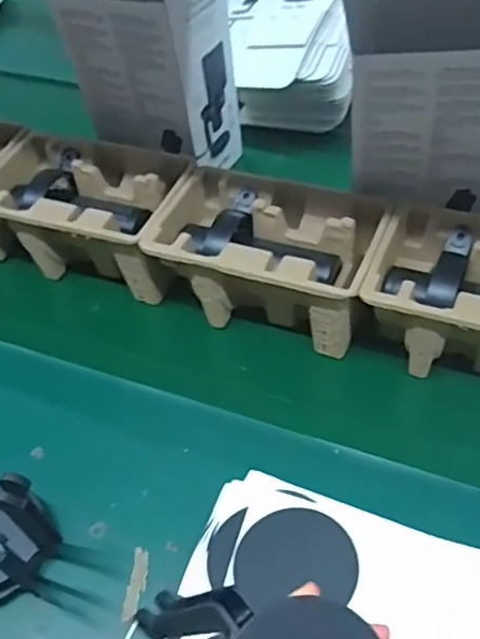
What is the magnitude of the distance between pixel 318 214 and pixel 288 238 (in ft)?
0.132

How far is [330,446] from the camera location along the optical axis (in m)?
0.554

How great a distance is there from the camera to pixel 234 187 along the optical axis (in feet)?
2.250

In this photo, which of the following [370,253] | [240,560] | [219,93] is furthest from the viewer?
[219,93]

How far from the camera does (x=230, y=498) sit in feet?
1.649

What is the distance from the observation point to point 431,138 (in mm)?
631

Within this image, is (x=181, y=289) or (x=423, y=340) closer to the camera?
(x=423, y=340)

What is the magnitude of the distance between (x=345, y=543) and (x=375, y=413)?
0.238 meters

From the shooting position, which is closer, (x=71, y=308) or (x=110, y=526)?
(x=110, y=526)

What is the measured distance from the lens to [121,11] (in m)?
0.723

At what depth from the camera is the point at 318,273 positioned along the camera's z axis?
605mm

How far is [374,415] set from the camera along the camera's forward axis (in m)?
0.661

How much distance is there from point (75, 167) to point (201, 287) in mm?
219

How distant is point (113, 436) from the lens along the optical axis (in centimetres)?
58.7

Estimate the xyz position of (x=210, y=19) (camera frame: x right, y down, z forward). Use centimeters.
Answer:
(-3.1, -34.0, 76.6)

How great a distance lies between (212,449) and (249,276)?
0.553 feet

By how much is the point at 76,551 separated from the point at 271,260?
32.1 centimetres

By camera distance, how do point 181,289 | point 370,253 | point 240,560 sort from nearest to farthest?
1. point 240,560
2. point 370,253
3. point 181,289

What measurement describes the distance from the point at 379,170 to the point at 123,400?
367 mm

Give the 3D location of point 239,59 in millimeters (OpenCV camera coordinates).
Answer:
(3, -352, 902)

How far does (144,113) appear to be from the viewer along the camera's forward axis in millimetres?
775

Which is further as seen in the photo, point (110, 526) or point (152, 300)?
point (152, 300)

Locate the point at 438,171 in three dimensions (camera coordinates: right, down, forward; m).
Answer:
(0.211, -0.153, 0.656)
